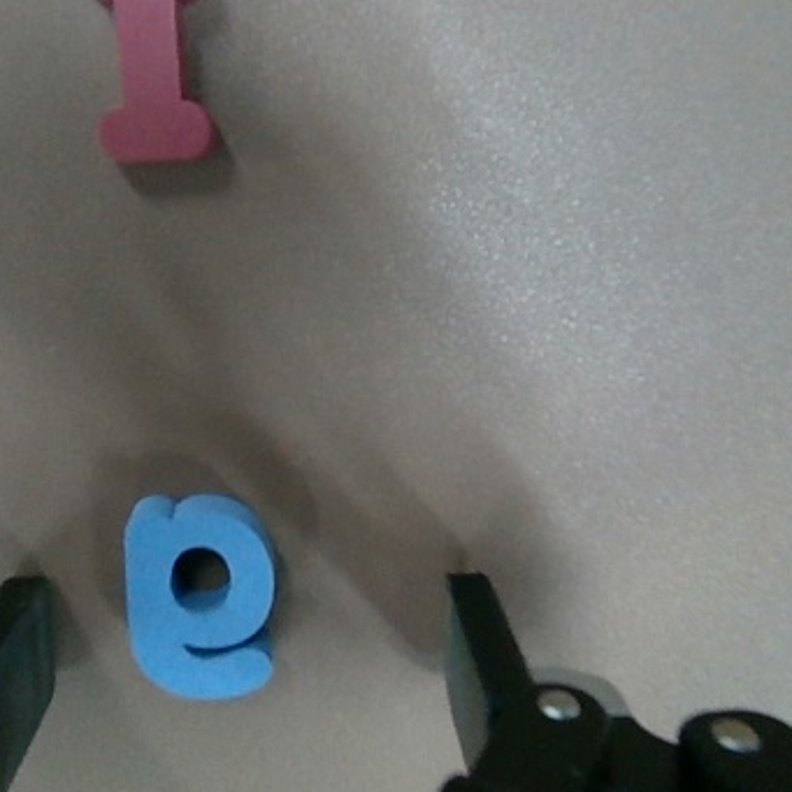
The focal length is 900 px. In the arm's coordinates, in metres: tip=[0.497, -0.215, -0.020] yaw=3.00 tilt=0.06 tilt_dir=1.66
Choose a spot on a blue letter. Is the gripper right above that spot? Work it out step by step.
Blue letter: pixel (200, 642)
Where the gripper would land: (248, 611)
Error right in the image ≈ -0.007 m
Error up in the image ≈ 0.007 m (measured parallel to the ground, though from here the point appears below the landing spot)
Image right, in the arm's axes = (cos(yaw), sin(yaw)) = (cos(3.00), sin(3.00)) = (-0.990, 0.141)
Image up, in the arm's axes = (-sin(yaw), cos(yaw)) = (-0.141, -0.990)
Move = error right · image right + error up · image up = -0.007 · (-0.990, 0.141) + 0.007 · (-0.141, -0.990) = (0.006, -0.008) m
New position = tip + move = (0.497, -0.215) + (0.006, -0.008) = (0.503, -0.223) m
Length of the move = √(0.006² + (-0.008)²) = 0.010 m
Lined up (within 0.02 m)? 0.010 < 0.02, so yes
